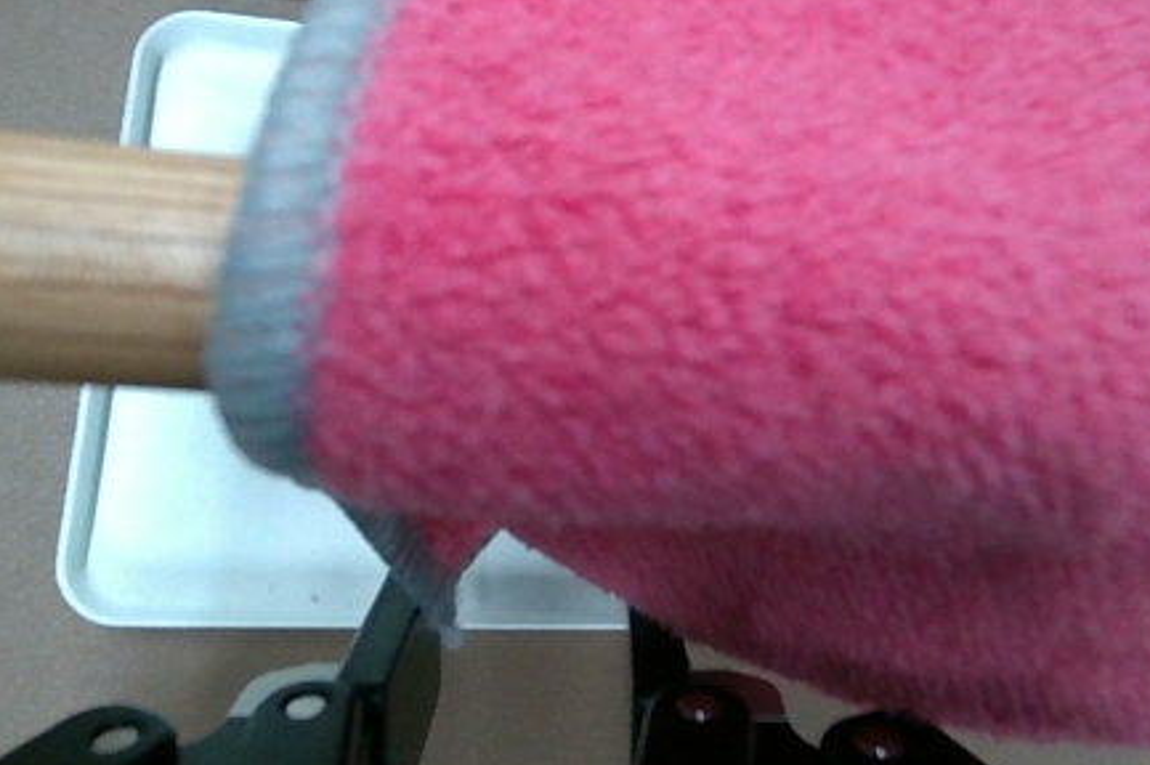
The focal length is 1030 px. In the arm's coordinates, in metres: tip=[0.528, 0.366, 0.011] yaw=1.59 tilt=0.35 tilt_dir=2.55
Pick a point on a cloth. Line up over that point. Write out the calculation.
Cloth: at (896, 251)
Where the gripper would land: (524, 616)
Gap right in the picture ≈ 0.005 m
Gap up in the picture ≈ 0.039 m
Picture right, in the arm's axes = (cos(yaw), sin(yaw)) = (cos(1.59), sin(1.59)) = (-0.019, 1.000)
Picture up, in the arm's axes = (-sin(yaw), cos(yaw)) = (-1.000, -0.019)
Move = gap right * picture right + gap up * picture up = 0.005 * (-0.019, 1.000) + 0.039 * (-1.000, -0.019) = (-0.039, 0.004) m
Target = tip + move = (0.528, 0.366) + (-0.039, 0.004) = (0.489, 0.370) m
Length of the move = sqrt((-0.039)^2 + 0.004^2) = 0.039 m
Lined up to begin with (within 0.02 m)? 0.039 >= 0.02, so no
